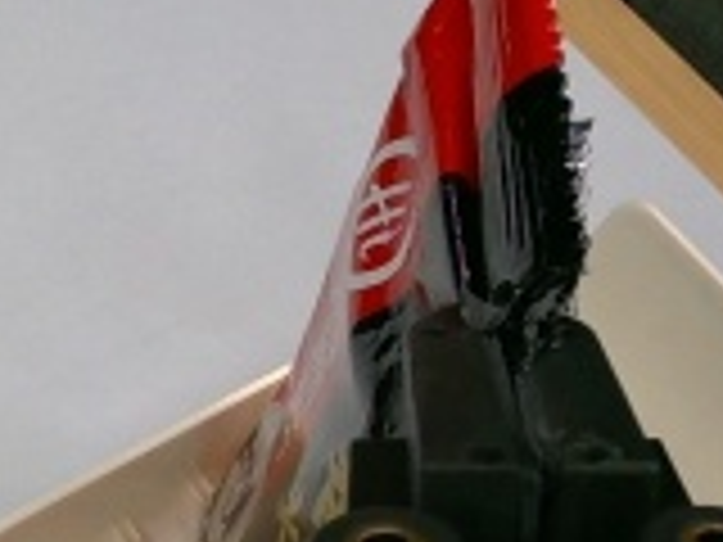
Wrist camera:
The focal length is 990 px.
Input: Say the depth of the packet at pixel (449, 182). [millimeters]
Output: 112 mm
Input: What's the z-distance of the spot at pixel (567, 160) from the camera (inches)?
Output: 3.6 in
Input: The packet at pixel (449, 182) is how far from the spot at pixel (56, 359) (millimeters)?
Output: 243 mm
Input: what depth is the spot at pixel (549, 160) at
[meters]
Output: 0.091 m
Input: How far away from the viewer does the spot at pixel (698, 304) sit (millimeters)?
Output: 291 mm
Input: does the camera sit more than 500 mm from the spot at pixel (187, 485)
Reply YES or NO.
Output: NO
